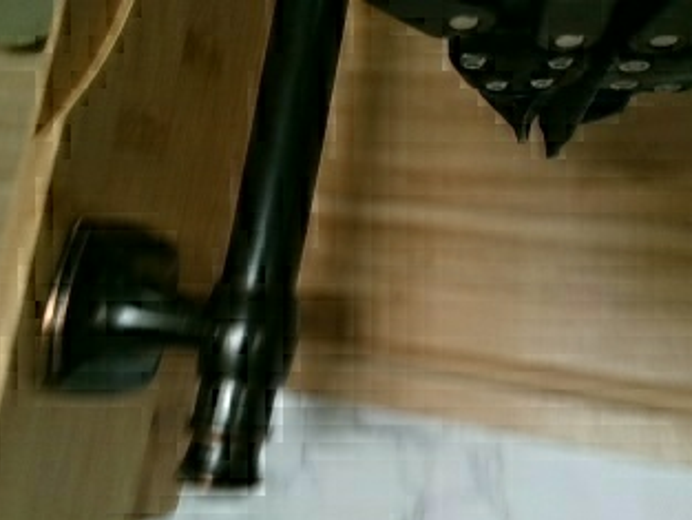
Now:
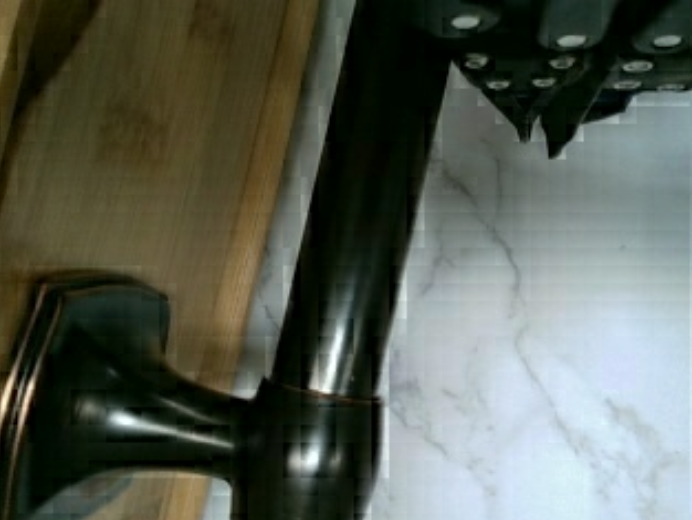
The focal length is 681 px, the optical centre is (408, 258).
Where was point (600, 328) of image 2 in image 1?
hidden
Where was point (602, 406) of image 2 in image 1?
hidden
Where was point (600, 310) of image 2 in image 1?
hidden
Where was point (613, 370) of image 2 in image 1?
hidden
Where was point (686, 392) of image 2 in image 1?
hidden
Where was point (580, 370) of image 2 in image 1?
hidden
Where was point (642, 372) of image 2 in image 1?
hidden
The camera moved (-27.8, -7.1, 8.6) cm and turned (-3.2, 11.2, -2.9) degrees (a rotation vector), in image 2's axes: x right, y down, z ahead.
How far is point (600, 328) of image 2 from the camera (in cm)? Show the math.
In image 1: hidden, so can't triangulate
Depth by eye ~ 21.0 cm
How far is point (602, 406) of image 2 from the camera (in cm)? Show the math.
In image 1: hidden, so can't triangulate
Depth by eye ~ 20.8 cm
